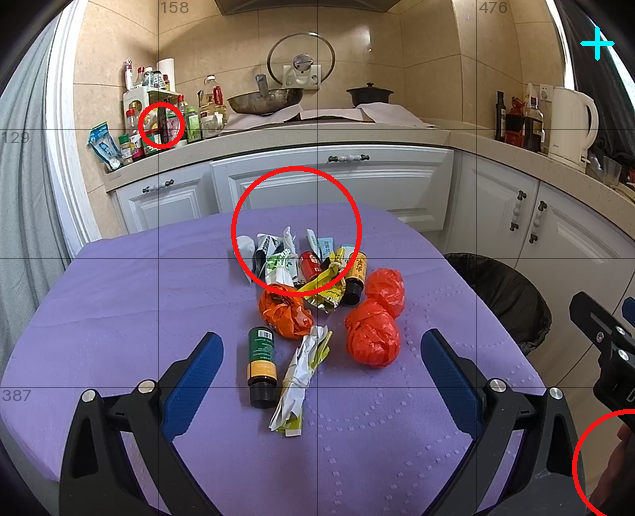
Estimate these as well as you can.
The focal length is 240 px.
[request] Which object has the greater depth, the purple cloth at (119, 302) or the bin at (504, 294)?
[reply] the bin
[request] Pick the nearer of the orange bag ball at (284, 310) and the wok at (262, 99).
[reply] the orange bag ball
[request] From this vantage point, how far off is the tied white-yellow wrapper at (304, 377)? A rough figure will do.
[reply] That's 7 inches.
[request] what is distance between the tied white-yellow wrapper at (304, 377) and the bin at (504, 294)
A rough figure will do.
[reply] It comes to 18 inches.
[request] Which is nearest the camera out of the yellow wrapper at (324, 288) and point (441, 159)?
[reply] It looks like the yellow wrapper at (324, 288) is nearer.
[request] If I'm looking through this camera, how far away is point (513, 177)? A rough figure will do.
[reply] Estimated at 19 inches.
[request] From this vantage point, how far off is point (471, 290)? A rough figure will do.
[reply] Close to 10 inches.
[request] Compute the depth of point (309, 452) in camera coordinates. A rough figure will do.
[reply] The depth is 5 inches.
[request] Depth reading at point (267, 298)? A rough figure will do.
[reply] Approximately 9 inches.
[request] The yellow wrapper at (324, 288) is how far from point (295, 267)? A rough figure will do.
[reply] Approximately 3 inches.
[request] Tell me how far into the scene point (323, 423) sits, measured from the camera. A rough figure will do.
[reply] I'd estimate 6 inches.
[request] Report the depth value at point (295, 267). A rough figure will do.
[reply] About 12 inches from the camera.
